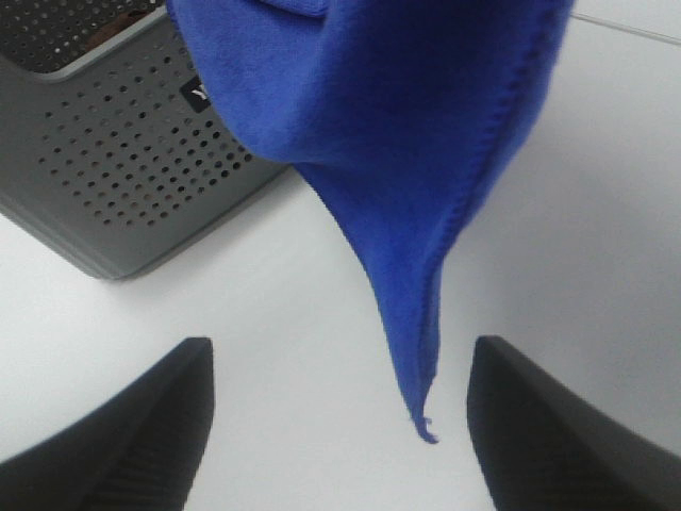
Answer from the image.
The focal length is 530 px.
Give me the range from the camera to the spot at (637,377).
25.9 centimetres.

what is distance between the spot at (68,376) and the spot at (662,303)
36.5 centimetres.

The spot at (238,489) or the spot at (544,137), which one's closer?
The spot at (238,489).

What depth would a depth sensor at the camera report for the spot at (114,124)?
31.7 centimetres.

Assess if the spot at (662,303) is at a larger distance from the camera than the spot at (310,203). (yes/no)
No.

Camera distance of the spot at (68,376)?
36.3 centimetres.

